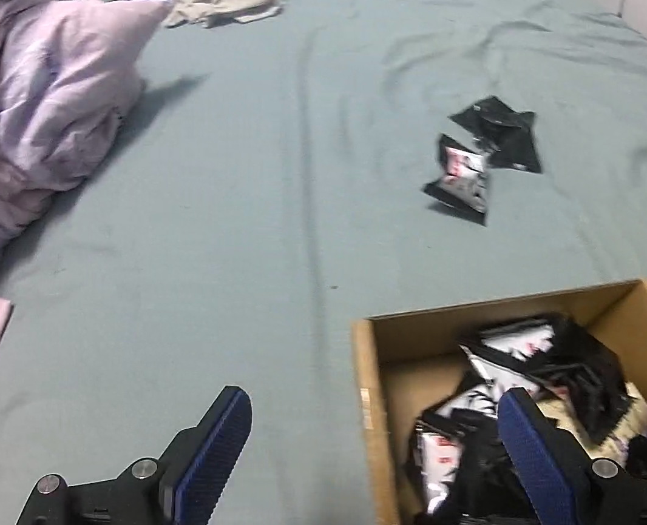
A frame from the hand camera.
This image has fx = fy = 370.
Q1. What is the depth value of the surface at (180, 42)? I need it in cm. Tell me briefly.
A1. 59.8 centimeters.

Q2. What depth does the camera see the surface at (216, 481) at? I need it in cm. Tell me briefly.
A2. Maybe 8.1 centimeters.

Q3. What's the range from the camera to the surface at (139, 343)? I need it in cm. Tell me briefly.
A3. I'd estimate 26.4 centimeters.

